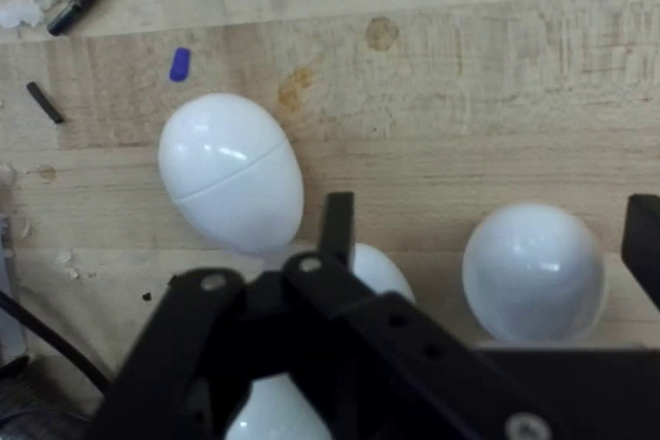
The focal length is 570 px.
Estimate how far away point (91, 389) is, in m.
0.28
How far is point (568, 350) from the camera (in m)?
0.10
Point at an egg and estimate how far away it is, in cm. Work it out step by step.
Position in the image: (533, 266)
Edges: (463, 274), (603, 269)
Apparent span = sqrt((603 - 463)^2 + (274 - 269)^2) = 140 px
Real span: about 4.2 cm
Depth = focal length * real span / apparent span = 570 * 4.2 / 140 = 17.1 cm
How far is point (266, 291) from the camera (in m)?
0.12
